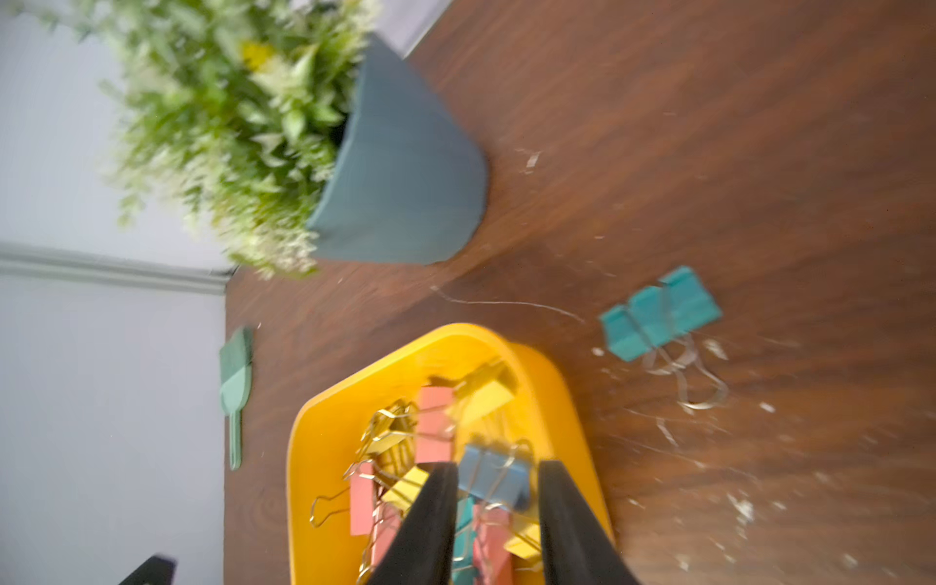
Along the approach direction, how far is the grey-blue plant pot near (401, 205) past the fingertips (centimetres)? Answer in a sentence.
The along-axis distance from the fingertips to the grey-blue plant pot near (401, 205) works out to 12.8 cm.
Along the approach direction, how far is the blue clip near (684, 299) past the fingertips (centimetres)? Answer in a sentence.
The along-axis distance from the fingertips to the blue clip near (684, 299) works out to 7.9 cm.
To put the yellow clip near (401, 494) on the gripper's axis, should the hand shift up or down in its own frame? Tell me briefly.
Move down.
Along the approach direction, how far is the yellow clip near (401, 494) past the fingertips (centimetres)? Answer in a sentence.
The along-axis distance from the fingertips to the yellow clip near (401, 494) works out to 10.2 cm.
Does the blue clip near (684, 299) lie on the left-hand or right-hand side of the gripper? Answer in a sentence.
Relative to the end effector, the blue clip near (684, 299) falls on the right.
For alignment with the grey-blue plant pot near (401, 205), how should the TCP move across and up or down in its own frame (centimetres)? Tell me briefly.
Shift 4.9 cm to the left and 4.7 cm up.
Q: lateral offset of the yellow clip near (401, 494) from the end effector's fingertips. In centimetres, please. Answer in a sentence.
Taken left-right from the claw, the yellow clip near (401, 494) is located 6.6 cm to the left.
